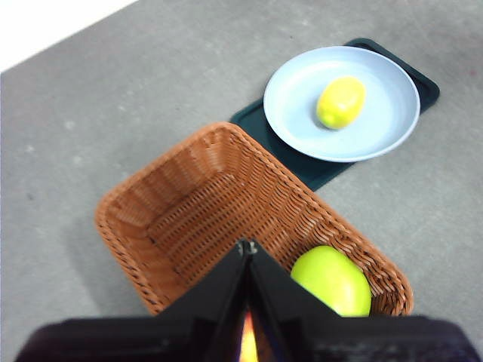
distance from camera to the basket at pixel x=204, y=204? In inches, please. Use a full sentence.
The camera sees the basket at pixel x=204, y=204 at a depth of 16.8 in.

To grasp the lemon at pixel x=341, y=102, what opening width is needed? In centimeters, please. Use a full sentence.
To grasp the lemon at pixel x=341, y=102, the gripper must open about 7.0 cm.

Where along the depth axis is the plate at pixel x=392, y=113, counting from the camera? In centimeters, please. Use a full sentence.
The depth of the plate at pixel x=392, y=113 is 46.4 cm.

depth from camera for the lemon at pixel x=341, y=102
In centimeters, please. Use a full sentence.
The camera is separated from the lemon at pixel x=341, y=102 by 42.7 cm.

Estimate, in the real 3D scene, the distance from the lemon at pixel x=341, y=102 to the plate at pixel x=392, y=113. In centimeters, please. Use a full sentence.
The real-world distance between the lemon at pixel x=341, y=102 and the plate at pixel x=392, y=113 is approximately 8.7 cm.

